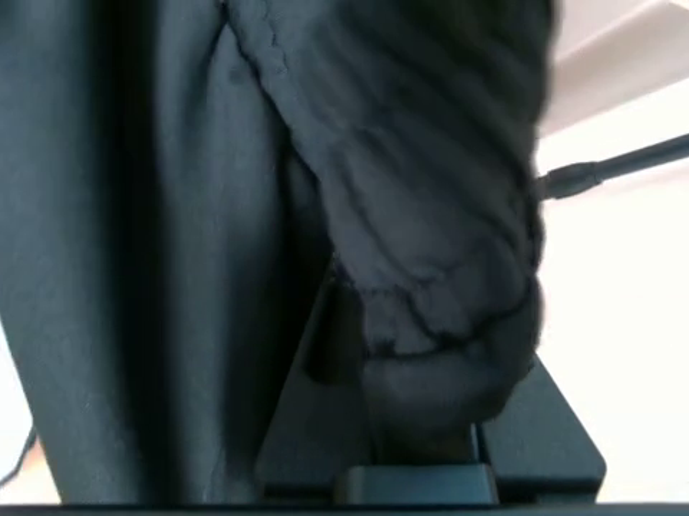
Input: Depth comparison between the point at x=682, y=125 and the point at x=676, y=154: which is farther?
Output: the point at x=682, y=125
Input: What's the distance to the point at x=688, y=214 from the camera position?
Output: 0.62 m
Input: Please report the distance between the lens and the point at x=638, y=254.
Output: 0.70 m
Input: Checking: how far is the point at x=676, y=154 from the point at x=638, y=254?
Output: 0.38 m
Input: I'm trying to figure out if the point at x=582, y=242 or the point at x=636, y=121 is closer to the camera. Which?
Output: the point at x=636, y=121
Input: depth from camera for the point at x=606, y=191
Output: 0.71 m
